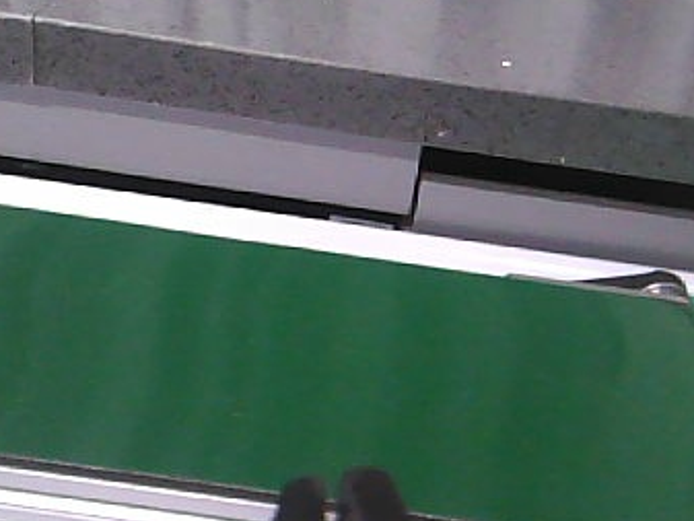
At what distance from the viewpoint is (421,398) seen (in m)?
0.328

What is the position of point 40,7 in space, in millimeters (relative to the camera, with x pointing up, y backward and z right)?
(143, -577, -174)

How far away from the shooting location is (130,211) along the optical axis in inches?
22.75

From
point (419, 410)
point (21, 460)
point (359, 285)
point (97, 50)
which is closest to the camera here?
point (21, 460)

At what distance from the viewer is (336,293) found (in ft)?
1.247

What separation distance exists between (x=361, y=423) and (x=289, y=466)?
0.032 meters

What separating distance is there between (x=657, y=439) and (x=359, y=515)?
9.75 inches

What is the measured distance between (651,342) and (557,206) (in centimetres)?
23.3

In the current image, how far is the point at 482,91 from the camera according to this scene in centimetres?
55.7

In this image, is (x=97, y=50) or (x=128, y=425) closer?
(x=128, y=425)

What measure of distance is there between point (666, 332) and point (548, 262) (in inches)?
8.37

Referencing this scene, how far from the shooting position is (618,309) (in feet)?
1.306

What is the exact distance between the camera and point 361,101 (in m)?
0.564

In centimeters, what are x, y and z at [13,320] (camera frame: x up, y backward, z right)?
(-2.0, -33.6, -11.1)

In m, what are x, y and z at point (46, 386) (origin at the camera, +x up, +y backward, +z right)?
(-0.038, -0.306, -0.091)

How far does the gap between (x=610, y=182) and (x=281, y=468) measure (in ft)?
1.218

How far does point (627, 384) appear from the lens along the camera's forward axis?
1.154 feet

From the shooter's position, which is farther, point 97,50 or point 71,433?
point 97,50

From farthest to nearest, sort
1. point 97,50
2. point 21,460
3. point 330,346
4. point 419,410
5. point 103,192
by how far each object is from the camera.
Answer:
point 103,192 > point 97,50 > point 330,346 > point 419,410 > point 21,460

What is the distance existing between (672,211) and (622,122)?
0.075 meters

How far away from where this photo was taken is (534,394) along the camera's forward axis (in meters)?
0.339

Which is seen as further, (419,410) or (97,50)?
(97,50)

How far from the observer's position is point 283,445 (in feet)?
0.973
